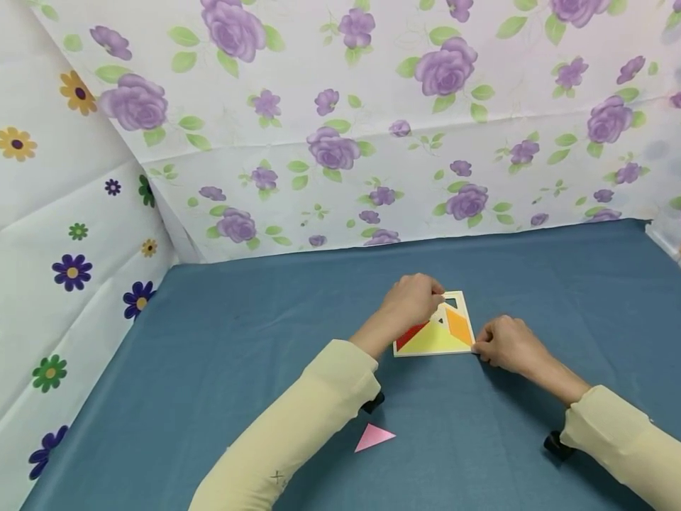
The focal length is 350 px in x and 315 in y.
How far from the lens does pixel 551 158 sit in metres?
0.573

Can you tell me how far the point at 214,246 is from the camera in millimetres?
742

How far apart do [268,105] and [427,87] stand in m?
0.238

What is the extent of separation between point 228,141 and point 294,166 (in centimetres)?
10.9

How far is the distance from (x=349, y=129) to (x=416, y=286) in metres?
0.297

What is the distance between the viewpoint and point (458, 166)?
601mm

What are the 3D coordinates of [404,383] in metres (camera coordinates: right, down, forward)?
(0.096, 0.211, 0.507)

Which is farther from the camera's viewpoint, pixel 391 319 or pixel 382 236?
pixel 382 236

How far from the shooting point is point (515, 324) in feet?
1.479

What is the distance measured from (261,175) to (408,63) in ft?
0.999

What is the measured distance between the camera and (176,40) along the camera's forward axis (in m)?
0.488

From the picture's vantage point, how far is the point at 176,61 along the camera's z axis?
19.87 inches

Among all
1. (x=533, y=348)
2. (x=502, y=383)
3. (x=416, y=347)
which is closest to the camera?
(x=533, y=348)

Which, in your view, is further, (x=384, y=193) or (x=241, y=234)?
(x=241, y=234)

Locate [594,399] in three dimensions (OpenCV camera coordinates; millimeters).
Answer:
(270, 171, 342)

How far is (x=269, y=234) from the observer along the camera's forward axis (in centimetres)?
71.2

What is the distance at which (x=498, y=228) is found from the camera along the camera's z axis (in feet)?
2.239

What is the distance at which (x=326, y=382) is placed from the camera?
0.369 metres

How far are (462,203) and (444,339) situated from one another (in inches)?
11.50

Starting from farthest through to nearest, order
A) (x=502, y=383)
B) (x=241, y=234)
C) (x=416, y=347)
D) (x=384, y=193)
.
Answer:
(x=241, y=234)
(x=384, y=193)
(x=416, y=347)
(x=502, y=383)

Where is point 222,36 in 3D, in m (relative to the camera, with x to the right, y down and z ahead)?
(-0.155, -0.321, 0.484)

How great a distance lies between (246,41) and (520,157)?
46.4 centimetres

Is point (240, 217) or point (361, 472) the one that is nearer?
point (361, 472)
